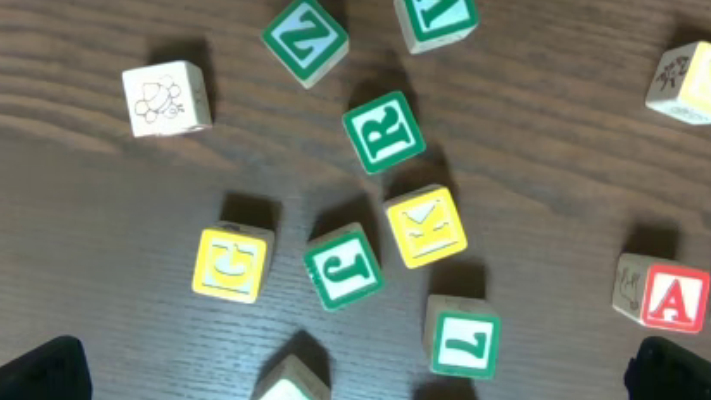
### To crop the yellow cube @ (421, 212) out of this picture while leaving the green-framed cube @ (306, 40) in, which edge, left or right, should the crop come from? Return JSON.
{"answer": "right"}

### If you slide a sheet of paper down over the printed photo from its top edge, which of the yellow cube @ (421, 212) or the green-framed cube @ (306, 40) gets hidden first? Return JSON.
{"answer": "the green-framed cube"}

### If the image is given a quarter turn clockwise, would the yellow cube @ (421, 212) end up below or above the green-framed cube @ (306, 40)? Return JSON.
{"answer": "below"}

